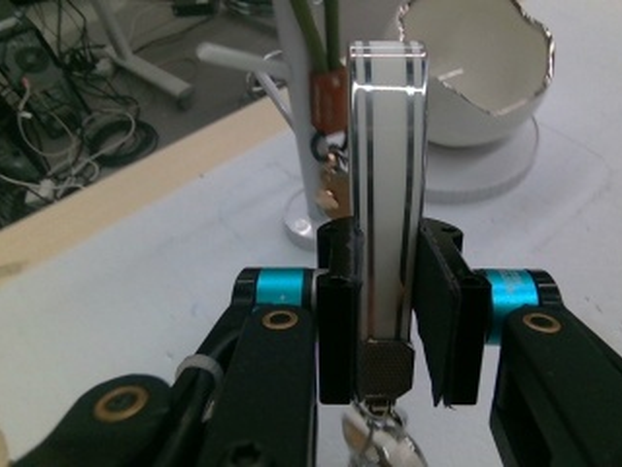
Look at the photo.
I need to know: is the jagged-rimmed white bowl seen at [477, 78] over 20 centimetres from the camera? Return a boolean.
true

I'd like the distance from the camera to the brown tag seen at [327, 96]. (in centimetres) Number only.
22.3

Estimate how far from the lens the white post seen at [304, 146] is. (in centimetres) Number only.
25.2

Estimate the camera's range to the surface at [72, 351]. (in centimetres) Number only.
29.4

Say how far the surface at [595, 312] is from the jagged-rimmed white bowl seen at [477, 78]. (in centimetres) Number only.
21.9

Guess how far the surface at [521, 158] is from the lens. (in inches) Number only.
13.2

